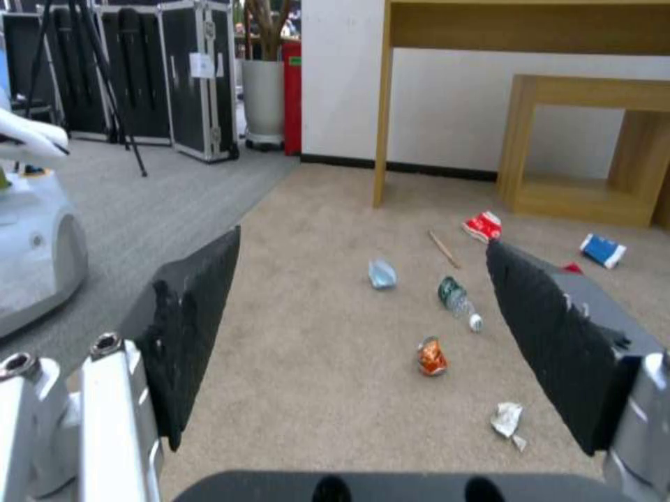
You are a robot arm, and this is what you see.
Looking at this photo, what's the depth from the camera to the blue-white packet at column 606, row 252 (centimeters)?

approximately 124.2 centimeters

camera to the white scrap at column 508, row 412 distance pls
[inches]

approximately 27.4 inches

